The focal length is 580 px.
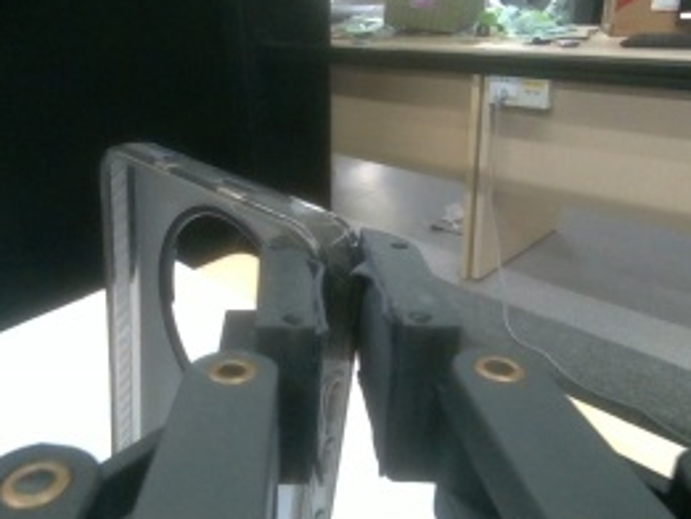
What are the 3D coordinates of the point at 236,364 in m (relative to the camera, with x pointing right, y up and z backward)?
(-0.014, -0.013, -0.073)

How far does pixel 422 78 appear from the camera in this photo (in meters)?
1.787

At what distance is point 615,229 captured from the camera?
2319 mm

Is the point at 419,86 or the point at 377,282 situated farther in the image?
the point at 419,86

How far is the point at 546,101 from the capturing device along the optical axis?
5.194 feet

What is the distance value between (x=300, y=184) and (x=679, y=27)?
111.2 centimetres

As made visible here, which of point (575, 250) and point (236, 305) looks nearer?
point (236, 305)

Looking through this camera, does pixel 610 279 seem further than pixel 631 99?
Yes

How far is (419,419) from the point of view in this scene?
83mm

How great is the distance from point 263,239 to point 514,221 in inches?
76.59

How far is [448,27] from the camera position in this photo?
1.899m

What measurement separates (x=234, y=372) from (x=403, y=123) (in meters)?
1.905

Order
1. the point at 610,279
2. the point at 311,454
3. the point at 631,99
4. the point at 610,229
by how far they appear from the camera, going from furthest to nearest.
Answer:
the point at 610,229 → the point at 610,279 → the point at 631,99 → the point at 311,454

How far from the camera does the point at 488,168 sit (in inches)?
70.04

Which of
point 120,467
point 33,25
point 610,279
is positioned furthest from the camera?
point 610,279

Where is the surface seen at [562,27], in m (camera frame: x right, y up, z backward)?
(0.672, 0.725, -1.852)

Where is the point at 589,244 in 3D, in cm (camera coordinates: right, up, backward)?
(88.3, 5.5, -221.1)

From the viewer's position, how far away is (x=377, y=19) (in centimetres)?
202.5

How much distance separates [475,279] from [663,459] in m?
1.576

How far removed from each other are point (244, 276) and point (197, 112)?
953 mm

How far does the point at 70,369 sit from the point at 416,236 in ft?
6.198

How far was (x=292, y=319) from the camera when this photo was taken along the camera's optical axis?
0.265ft

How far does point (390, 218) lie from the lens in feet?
8.095
